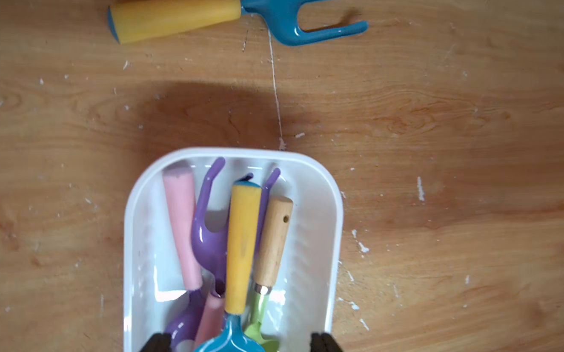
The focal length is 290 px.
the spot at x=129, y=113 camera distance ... 225 millimetres.
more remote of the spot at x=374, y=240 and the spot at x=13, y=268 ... The spot at x=374, y=240.
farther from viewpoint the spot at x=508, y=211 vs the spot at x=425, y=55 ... The spot at x=508, y=211.
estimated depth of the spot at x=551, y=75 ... 397 millimetres.
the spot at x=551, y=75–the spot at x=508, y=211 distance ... 156 millimetres.
